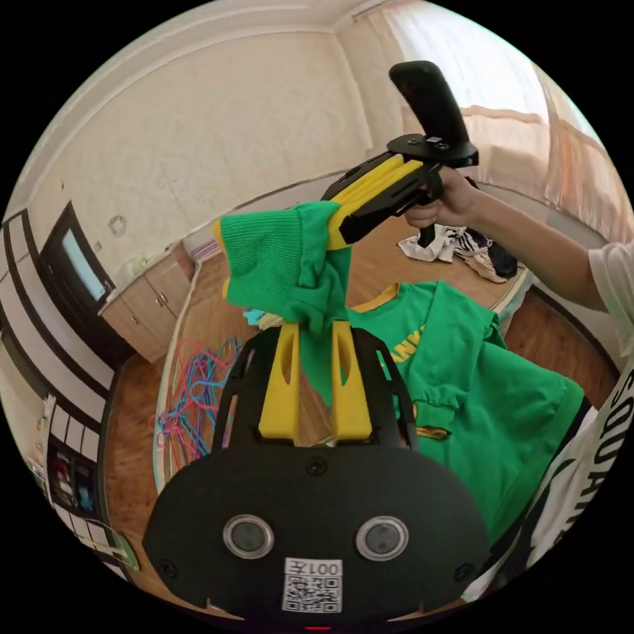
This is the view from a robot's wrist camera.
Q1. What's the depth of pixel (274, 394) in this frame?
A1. 74 millimeters

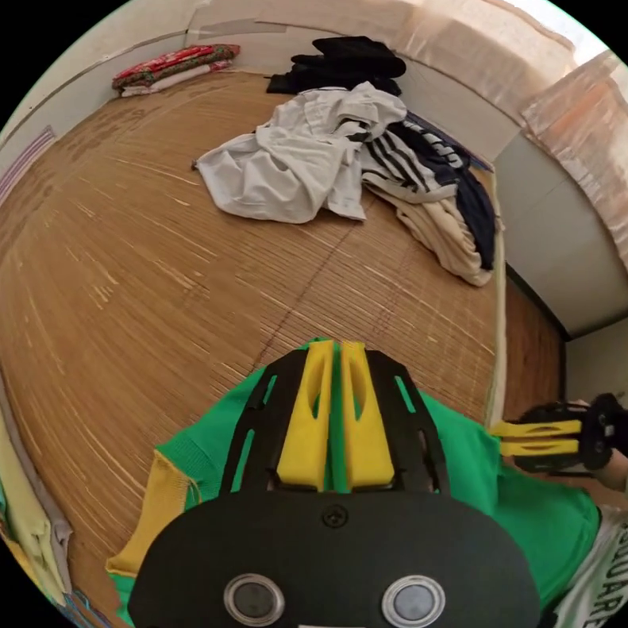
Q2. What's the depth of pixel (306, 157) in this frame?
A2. 274 millimeters

